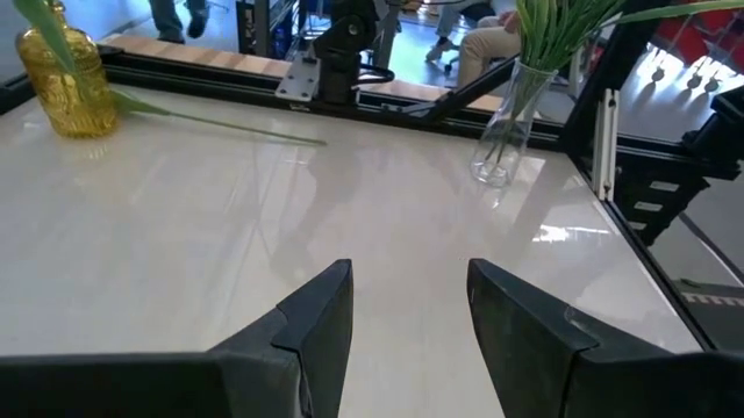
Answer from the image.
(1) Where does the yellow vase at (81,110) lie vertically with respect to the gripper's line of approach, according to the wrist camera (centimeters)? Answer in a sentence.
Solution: The up/down move of the end effector in its own frame that lines it up with the yellow vase is 2.3 cm up.
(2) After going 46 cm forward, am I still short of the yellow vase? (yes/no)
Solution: no
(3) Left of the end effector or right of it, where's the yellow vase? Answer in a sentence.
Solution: To grasp the yellow vase, the jaws have to slide left.
